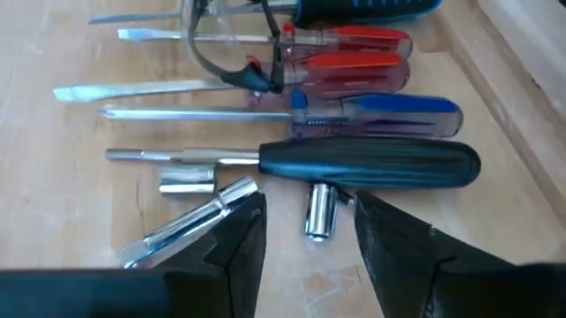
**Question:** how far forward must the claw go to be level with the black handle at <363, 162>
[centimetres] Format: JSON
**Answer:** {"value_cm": 4.1}

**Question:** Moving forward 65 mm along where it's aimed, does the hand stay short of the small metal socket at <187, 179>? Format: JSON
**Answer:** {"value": false}

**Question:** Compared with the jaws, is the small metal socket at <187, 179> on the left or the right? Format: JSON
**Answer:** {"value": "left"}

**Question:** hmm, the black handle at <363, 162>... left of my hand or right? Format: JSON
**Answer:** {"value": "right"}

